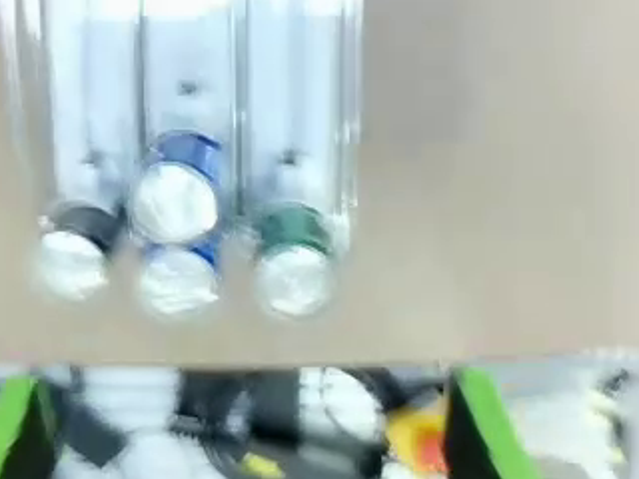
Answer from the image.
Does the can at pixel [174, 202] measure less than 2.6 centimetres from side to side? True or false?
False

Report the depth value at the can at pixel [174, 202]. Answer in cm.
Approx. 42.3 centimetres

